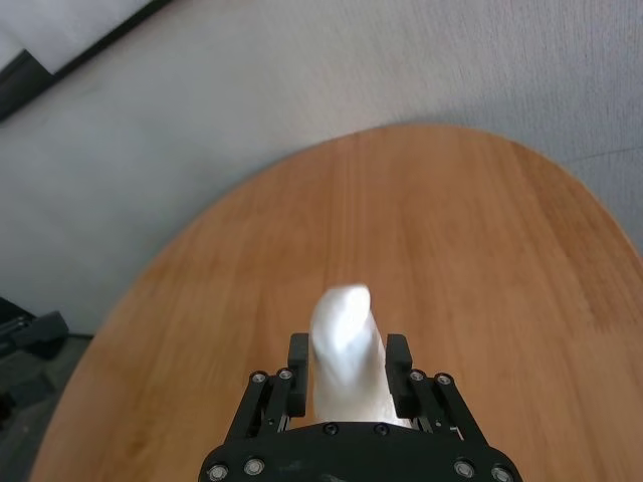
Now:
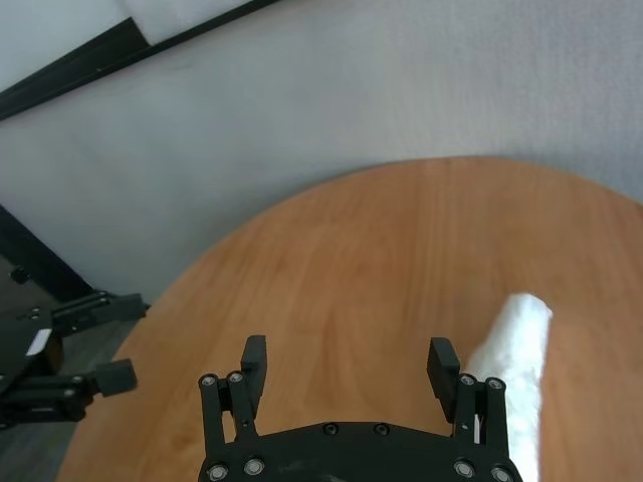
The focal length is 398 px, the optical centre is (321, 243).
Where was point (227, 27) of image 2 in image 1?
[122, 43]
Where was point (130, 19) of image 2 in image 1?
[25, 52]
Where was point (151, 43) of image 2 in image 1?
[51, 72]
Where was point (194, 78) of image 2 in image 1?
[104, 99]
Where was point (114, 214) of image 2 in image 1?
[64, 250]
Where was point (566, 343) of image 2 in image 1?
[458, 279]
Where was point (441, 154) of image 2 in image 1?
[350, 130]
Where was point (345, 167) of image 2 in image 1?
[268, 160]
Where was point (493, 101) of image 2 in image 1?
[381, 72]
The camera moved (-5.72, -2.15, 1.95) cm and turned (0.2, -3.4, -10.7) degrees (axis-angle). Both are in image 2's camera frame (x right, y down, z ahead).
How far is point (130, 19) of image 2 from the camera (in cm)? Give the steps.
Same point in image 1: (25, 52)
Lens distortion: small
With the camera's turn undone = (25, 52) rotated by (-0.2, 3.4, 10.7) degrees = (99, 13)
Parallax in x = 99 - 130 = -31 px
Pixels from centre = 99 - 321 = -222 px
Depth = (focal length * move right - pixels from centre * move ahead) / parallax = (398 * (-5.72) - (-222) * 1.95) / (-31) = (-2276.56 - (-432.9)) / (-31) = -1843.66 / (-31) = 59.5 cm
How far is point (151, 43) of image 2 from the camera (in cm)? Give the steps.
Same point in image 1: (51, 72)
Lens distortion: small
With the camera's turn undone = (51, 72) rotated by (-0.2, 3.4, 10.7) degrees = (119, 36)
Parallax in x = 119 - 151 = -32 px
Pixels from centre = 119 - 321 = -202 px
Depth = (focal length * move right - pixels from centre * move ahead) / parallax = (398 * (-5.72) - (-202) * 1.95) / (-32) = (-2276.56 - (-393.9)) / (-32) = -1882.66 / (-32) = 58.8 cm
